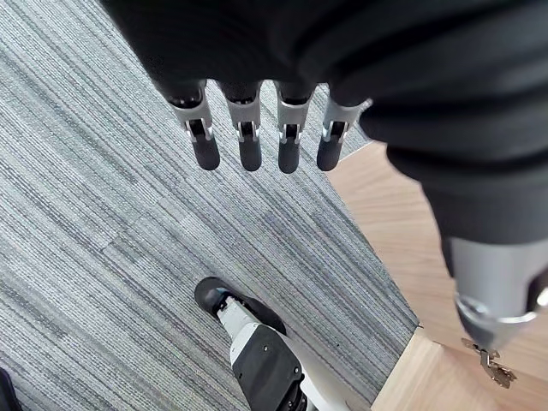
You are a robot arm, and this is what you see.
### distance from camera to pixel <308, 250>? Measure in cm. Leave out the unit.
54.8

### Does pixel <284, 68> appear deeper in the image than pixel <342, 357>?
No.

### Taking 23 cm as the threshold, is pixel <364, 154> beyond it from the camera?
Yes.

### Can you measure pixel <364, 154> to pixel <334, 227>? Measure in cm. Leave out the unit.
21.2

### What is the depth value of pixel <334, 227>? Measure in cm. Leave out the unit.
57.4

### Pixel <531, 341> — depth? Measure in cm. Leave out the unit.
34.5

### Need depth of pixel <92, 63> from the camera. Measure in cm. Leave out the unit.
47.7

